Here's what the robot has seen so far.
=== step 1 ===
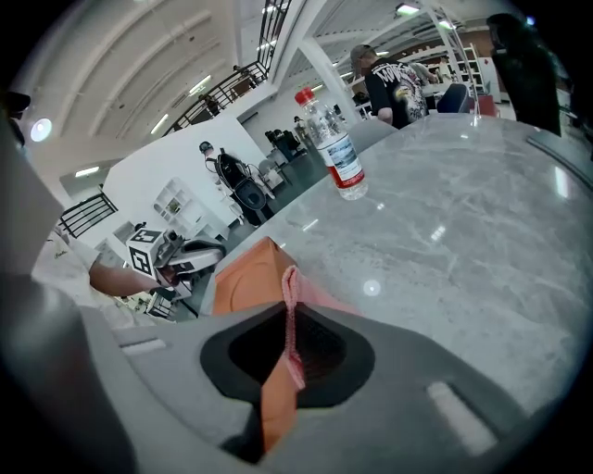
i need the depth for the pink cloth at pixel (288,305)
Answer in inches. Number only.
4.0
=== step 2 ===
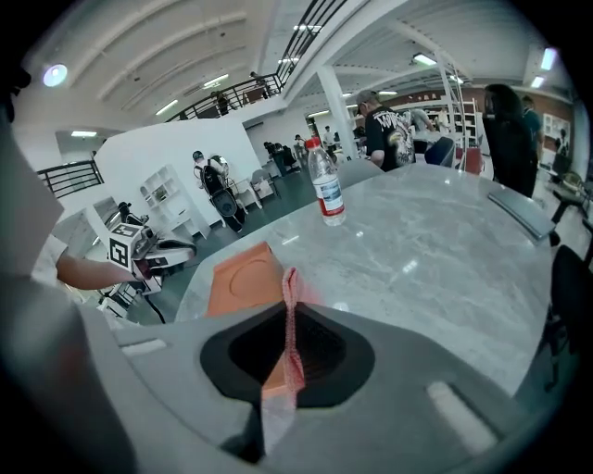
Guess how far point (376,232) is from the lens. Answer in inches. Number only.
11.9
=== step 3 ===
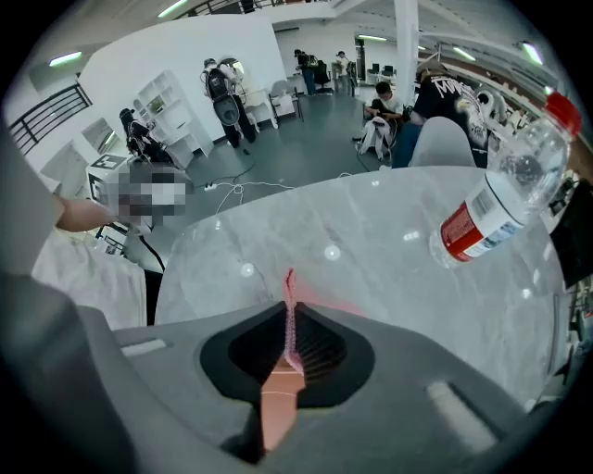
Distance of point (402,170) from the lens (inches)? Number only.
9.3
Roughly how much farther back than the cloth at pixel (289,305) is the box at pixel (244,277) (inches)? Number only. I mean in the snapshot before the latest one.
5.5
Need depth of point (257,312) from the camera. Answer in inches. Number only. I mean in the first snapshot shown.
3.3
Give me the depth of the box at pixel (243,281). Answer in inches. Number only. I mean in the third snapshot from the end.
7.7
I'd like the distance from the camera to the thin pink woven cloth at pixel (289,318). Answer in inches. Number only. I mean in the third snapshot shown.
3.9
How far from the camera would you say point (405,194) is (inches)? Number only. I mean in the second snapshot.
14.7
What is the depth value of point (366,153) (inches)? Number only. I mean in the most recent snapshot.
55.4
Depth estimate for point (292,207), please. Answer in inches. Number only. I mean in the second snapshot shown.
100.0
